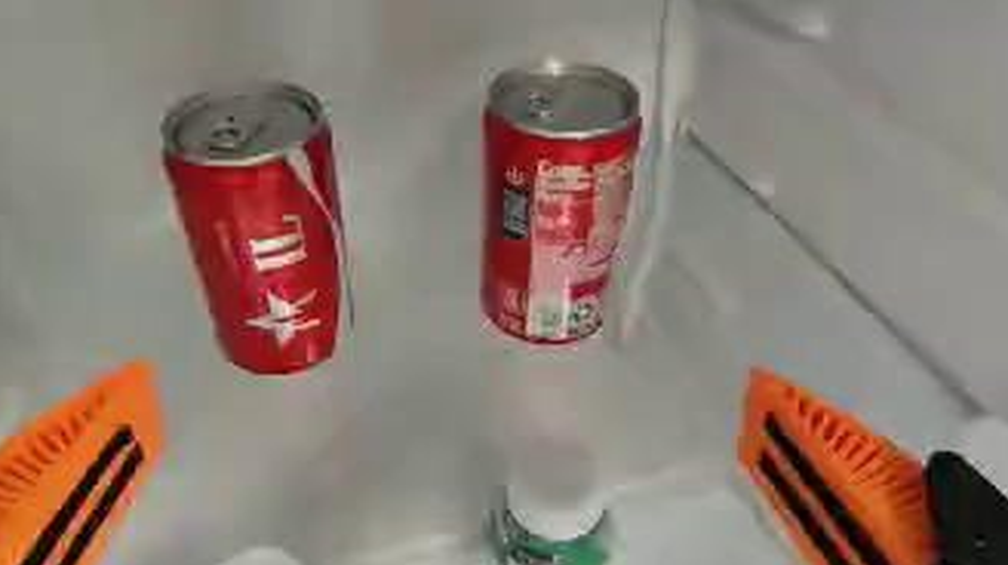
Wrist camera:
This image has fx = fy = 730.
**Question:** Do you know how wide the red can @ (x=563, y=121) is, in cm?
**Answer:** 5.1 cm

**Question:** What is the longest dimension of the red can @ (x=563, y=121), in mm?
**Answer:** 112 mm

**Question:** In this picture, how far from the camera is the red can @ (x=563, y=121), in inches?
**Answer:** 9.9 in

